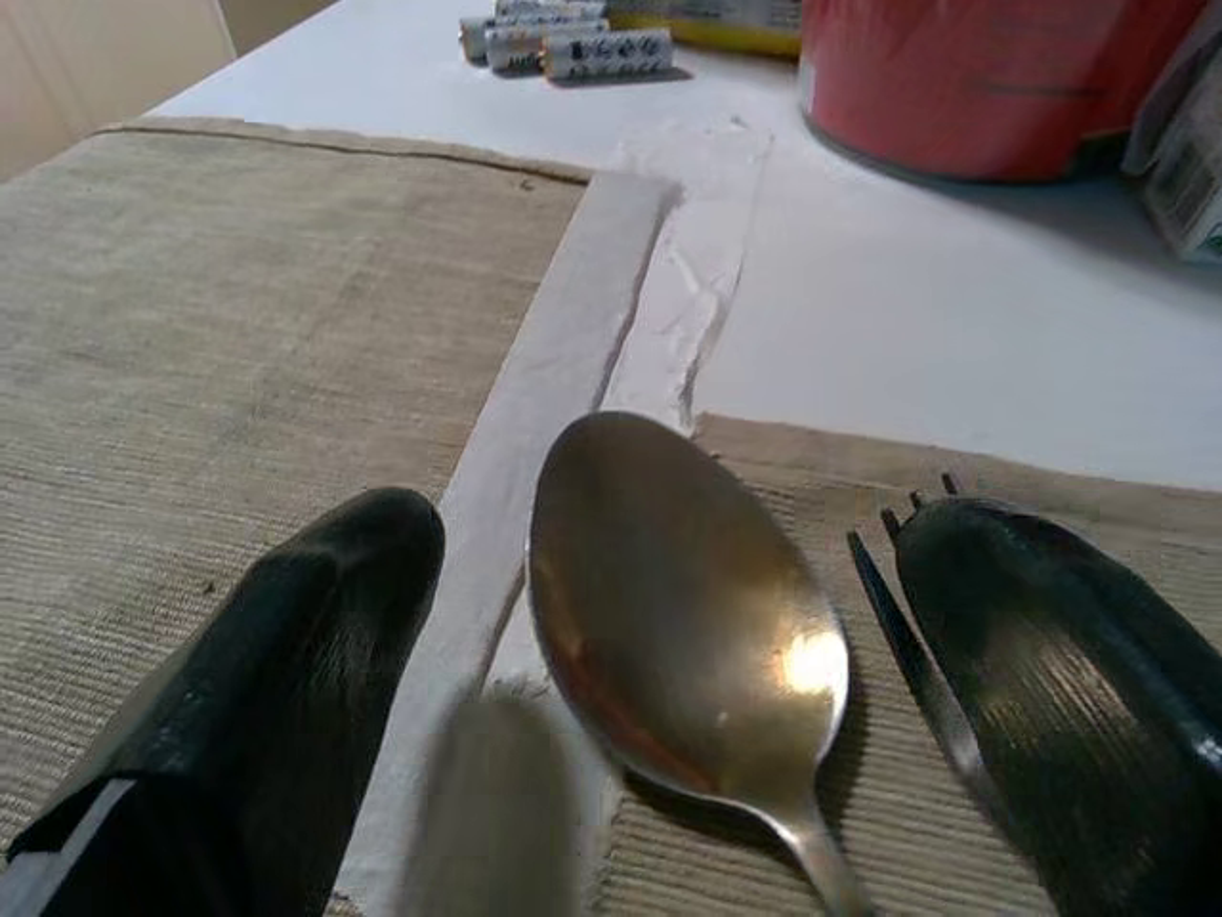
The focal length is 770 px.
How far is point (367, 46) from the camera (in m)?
0.294
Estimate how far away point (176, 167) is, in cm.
22.3
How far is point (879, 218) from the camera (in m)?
0.202
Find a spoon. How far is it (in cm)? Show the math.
Location: (678, 619)
Edges: (610, 757), (820, 585)
Size in the image = sqrt((820 - 610)**2 + (757 - 585)**2) = 271 px
Physical size ~ 3.8 cm
Depth = focal length * physical size / size in the image = 770 * 3.8 / 271 = 10.8 cm
